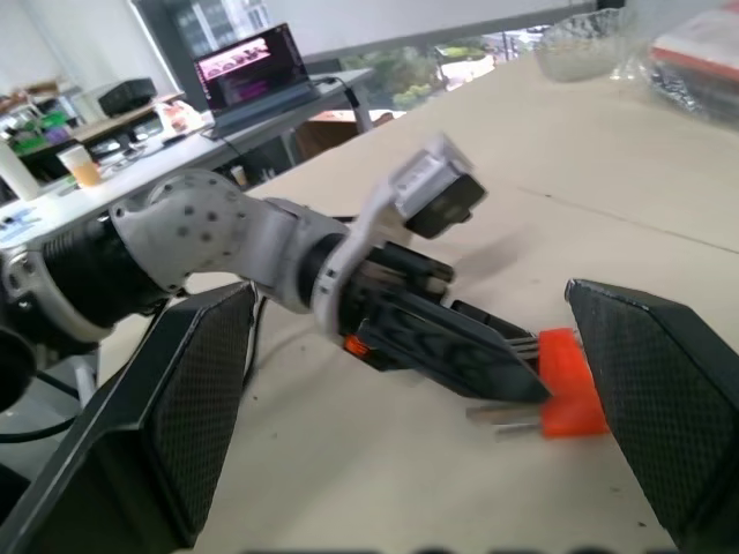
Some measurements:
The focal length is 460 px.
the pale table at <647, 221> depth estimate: 30.4 centimetres
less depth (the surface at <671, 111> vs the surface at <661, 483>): the surface at <661, 483>
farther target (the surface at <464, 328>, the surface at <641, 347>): the surface at <464, 328>
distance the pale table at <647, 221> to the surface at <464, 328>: 18.7 centimetres
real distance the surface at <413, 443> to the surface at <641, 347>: 16.4 centimetres
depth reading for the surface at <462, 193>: 23.6 centimetres
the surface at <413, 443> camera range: 22.2 centimetres
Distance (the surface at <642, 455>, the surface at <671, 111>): 46.0 centimetres
